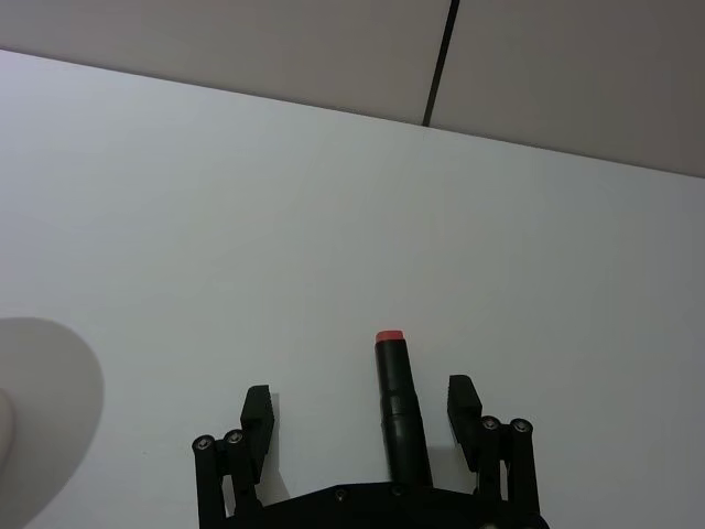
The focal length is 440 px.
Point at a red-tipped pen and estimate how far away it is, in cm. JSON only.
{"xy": [392, 381], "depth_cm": 17.8}
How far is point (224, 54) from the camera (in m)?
0.286
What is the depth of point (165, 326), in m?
0.215
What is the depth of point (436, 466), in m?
0.184
